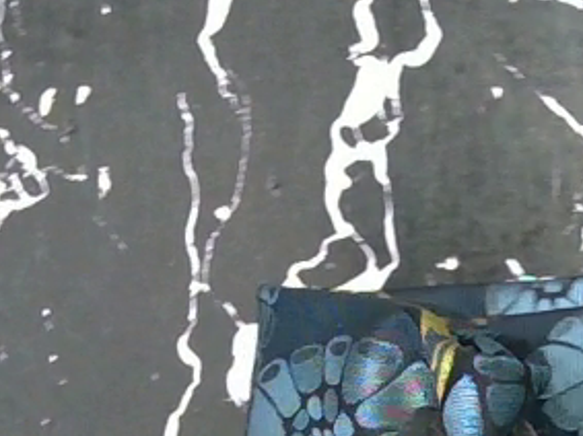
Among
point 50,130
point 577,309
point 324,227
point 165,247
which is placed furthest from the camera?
point 50,130

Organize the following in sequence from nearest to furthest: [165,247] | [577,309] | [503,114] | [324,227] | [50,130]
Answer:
[577,309], [503,114], [324,227], [165,247], [50,130]

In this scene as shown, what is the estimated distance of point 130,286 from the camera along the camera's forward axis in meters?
0.242

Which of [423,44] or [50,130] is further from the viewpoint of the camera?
[50,130]

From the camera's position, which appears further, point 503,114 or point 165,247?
point 165,247

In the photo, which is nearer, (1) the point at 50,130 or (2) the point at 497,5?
(2) the point at 497,5

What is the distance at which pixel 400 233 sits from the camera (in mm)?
206

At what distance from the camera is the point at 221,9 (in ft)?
0.769

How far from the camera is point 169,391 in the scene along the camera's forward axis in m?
0.234

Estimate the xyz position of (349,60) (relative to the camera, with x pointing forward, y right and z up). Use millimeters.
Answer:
(216, 14, 36)

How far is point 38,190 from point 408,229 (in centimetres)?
10.8

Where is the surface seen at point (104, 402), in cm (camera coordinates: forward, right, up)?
(24.5, -4.8, -4.9)

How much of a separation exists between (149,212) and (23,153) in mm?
44

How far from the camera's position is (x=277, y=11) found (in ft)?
0.744

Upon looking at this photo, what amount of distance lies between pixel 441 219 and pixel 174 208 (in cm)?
7.2

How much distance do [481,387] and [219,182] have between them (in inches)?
4.34

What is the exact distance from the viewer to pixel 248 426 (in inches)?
8.18

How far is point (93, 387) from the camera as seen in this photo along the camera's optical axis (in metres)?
0.246

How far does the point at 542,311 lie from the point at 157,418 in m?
0.107

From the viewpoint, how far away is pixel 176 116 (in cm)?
23.9

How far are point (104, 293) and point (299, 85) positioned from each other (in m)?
0.076

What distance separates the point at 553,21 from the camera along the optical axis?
0.192 m

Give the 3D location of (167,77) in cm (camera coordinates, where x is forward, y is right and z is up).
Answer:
(24.1, -2.9, 3.5)
